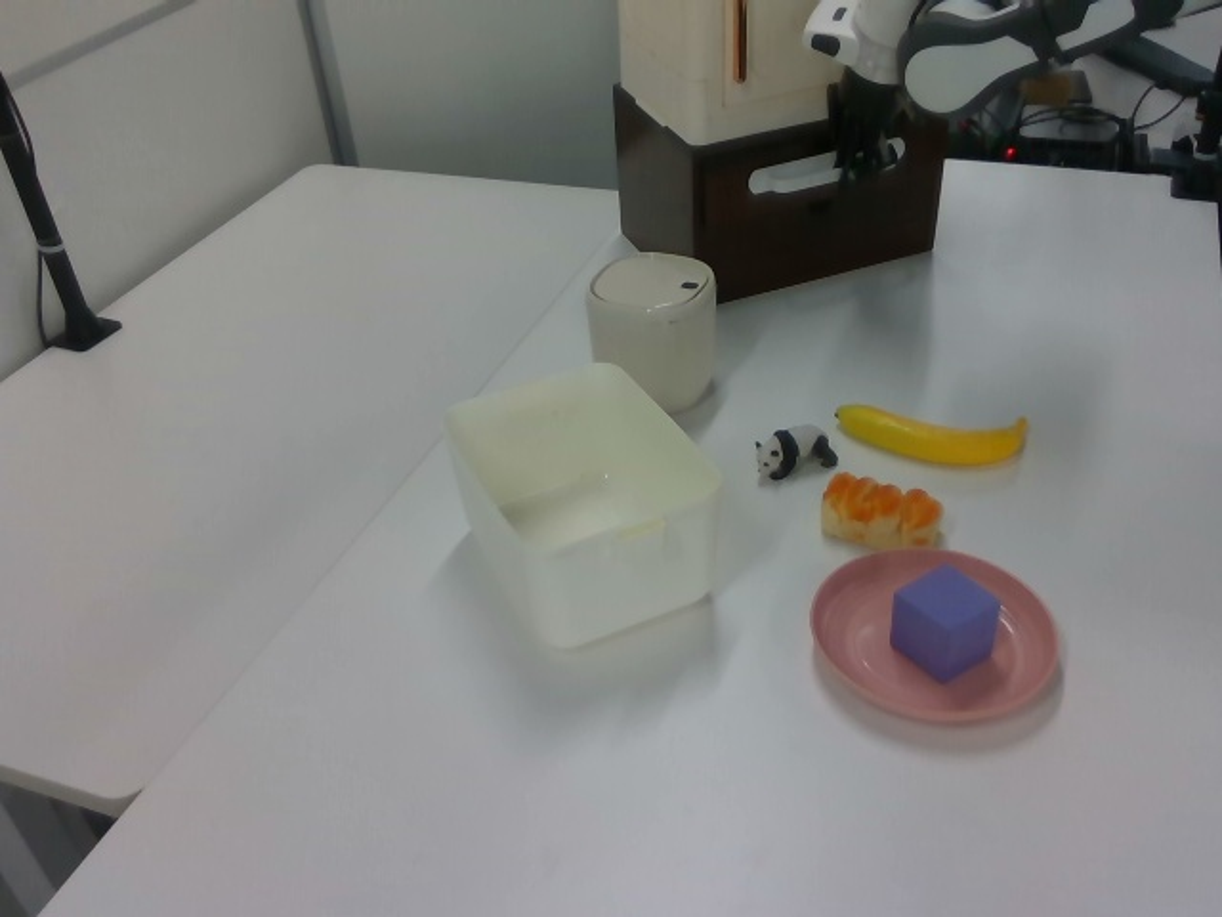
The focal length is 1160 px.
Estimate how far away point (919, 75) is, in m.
1.078
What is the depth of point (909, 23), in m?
1.156
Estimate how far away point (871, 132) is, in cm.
129.1
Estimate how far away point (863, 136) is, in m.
1.309
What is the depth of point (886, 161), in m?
1.294
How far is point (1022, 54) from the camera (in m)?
1.023
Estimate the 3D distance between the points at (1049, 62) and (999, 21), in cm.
5.6
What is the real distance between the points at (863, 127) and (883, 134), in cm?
2.4
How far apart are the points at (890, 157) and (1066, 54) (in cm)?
29.7
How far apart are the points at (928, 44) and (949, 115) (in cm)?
7.3
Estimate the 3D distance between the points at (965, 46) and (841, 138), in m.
0.319
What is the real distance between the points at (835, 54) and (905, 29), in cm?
8.7
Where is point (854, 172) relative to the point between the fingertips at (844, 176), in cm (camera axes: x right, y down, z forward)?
0.4, 0.5, -3.7
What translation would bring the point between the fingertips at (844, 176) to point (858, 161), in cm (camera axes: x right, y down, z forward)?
0.5, -0.4, -5.5
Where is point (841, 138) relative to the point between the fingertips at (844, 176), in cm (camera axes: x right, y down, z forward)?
-1.3, -3.5, -4.2
